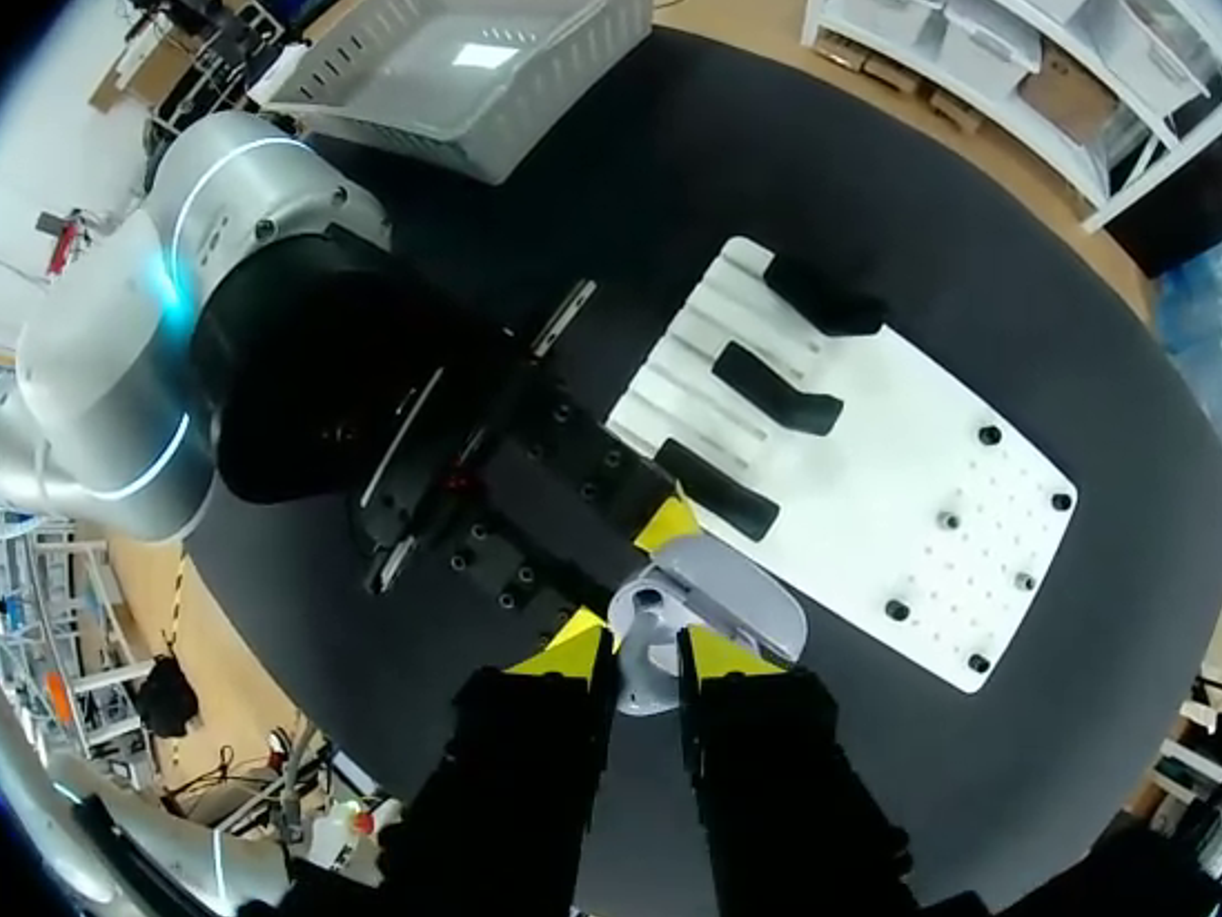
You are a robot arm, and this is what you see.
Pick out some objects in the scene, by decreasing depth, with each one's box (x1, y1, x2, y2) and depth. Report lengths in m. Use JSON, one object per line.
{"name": "cardboard box", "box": [928, 87, 984, 136], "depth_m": 0.969}
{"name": "white perforated board", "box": [608, 238, 1077, 692], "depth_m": 0.243}
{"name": "black plastic part", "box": [763, 254, 886, 336], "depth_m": 0.228}
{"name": "black plastic part", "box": [712, 341, 844, 436], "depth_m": 0.222}
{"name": "black plastic part", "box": [654, 438, 779, 541], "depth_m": 0.221}

